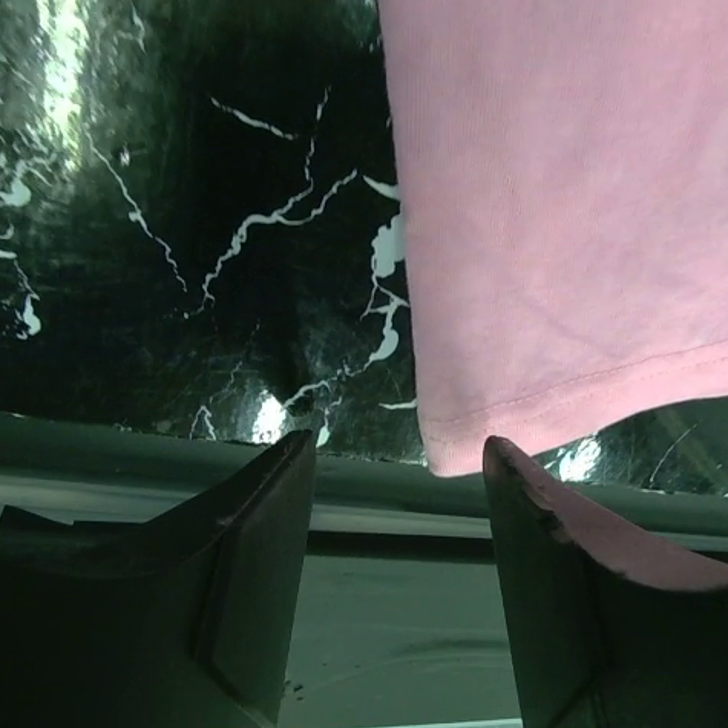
Q1. With respect to the gripper, is the light pink t-shirt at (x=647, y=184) located on the left or on the right?
A1. Right.

Q2. How far to go forward till I'm level with the light pink t-shirt?
A2. 37 millimeters.

